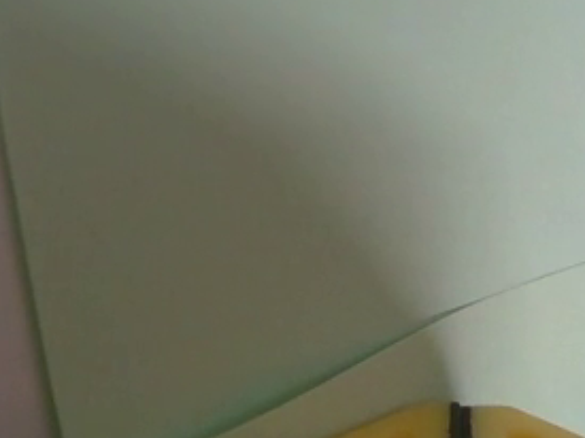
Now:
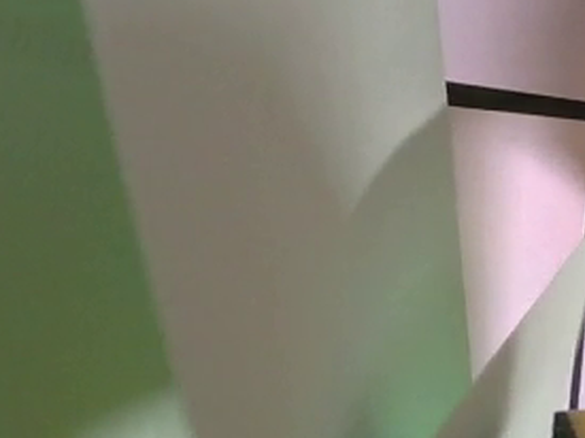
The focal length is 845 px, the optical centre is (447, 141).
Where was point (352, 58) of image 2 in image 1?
out of view
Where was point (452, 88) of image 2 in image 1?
out of view
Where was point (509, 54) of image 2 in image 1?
out of view
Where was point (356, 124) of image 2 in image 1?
out of view
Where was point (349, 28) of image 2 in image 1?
out of view
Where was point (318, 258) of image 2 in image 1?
out of view
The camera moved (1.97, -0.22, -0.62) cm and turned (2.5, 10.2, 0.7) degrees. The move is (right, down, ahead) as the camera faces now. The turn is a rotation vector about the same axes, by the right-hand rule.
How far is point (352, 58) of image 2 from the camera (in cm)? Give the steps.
Match in image 1: out of view, so can't triangulate
Estimated depth ≈ 12.1 cm
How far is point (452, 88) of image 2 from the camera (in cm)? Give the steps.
Match in image 1: out of view, so can't triangulate
Estimated depth ≈ 14.0 cm
